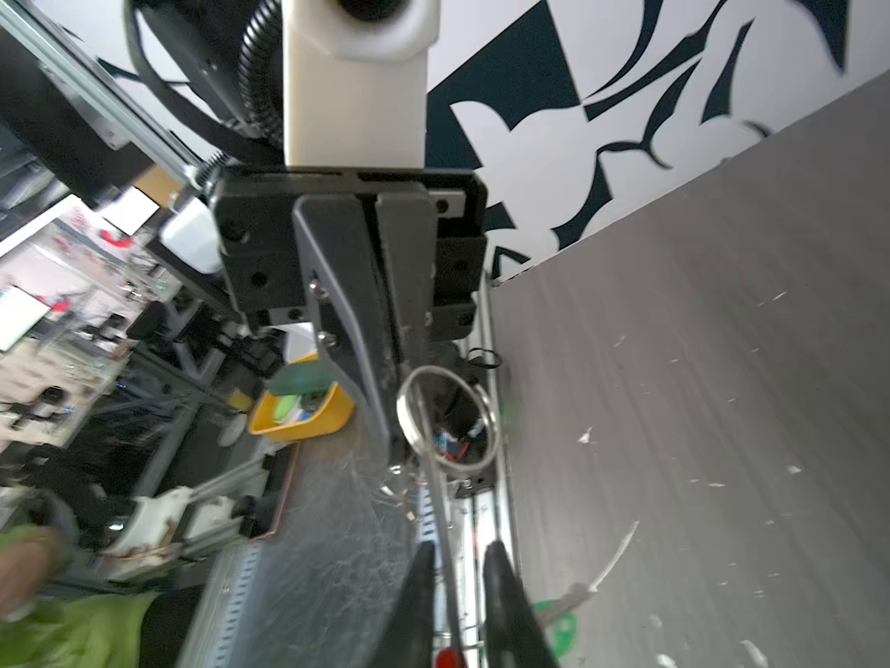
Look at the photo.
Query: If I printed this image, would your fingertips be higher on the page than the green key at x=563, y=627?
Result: yes
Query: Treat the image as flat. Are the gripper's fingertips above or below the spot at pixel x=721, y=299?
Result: below
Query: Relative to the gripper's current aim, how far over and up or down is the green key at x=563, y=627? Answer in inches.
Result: 3.7 inches to the right; 11.0 inches down
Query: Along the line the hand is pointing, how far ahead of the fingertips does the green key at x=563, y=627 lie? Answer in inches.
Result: 5.2 inches
